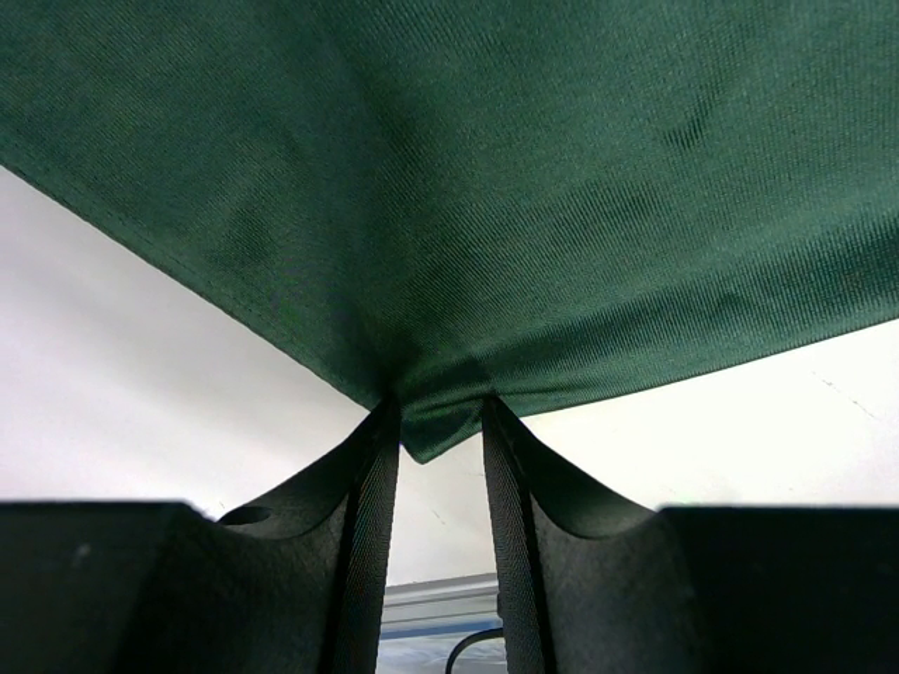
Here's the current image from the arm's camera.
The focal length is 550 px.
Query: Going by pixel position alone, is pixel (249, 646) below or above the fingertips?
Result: below
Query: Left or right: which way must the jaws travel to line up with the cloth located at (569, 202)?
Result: right
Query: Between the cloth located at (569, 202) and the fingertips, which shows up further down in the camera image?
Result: the fingertips
